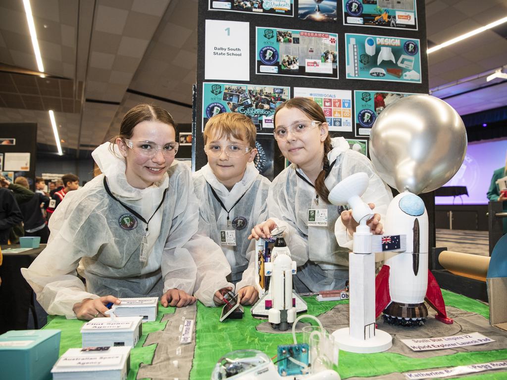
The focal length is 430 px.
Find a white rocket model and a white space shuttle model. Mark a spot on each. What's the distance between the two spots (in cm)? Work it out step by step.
White rocket model: pixel (407, 268), depth ≈ 108.0 cm
White space shuttle model: pixel (276, 283), depth ≈ 108.4 cm
Gap in the image plane ≈ 33.5 cm
Depth gap = 108.4 − 108.0 = 0.4 cm
Distance = √(gap in the image plane² + depth gap²) = √(33.5² + 0.4²) = 33.5 cm
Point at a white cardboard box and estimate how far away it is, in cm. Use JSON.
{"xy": [112, 332], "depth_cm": 96.0}
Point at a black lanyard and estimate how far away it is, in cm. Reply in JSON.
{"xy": [130, 209], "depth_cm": 141.5}
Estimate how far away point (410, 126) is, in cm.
116.0
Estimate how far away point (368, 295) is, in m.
0.99
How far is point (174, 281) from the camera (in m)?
1.45
